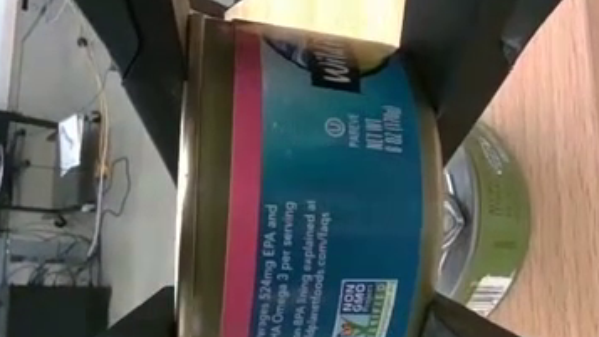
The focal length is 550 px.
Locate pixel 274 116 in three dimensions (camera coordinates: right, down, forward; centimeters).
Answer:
(-0.4, -0.8, 8.3)

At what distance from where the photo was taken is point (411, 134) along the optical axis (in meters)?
0.089

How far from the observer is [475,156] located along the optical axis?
0.158 m

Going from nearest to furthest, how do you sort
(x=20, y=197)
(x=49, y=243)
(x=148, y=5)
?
(x=148, y=5) → (x=49, y=243) → (x=20, y=197)

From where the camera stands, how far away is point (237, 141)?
80mm

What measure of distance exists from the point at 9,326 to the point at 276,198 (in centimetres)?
252.6

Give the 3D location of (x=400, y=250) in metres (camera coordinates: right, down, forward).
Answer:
(0.015, 0.013, 0.084)

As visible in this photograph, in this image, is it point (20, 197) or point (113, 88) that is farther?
point (20, 197)

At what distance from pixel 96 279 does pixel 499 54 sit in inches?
113.87

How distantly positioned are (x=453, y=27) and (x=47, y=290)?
8.609 feet

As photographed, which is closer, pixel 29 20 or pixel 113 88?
pixel 113 88

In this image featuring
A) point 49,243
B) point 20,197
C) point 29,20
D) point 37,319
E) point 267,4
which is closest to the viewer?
point 267,4

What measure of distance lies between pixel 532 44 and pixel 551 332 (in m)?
0.088

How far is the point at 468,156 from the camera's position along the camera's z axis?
6.18 inches

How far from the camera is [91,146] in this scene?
2.871 m

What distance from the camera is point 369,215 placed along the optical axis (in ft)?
0.272

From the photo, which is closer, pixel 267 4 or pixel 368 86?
pixel 368 86

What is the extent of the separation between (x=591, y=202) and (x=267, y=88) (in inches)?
4.50

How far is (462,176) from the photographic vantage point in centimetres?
15.6

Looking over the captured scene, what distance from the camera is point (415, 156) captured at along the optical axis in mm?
88

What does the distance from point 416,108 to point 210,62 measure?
3.5 cm

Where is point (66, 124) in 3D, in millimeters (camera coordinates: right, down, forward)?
(-1312, -246, 2970)

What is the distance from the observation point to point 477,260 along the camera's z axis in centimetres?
15.2
